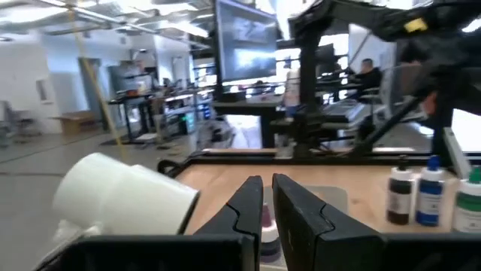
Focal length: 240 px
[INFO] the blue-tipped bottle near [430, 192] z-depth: 395 mm.
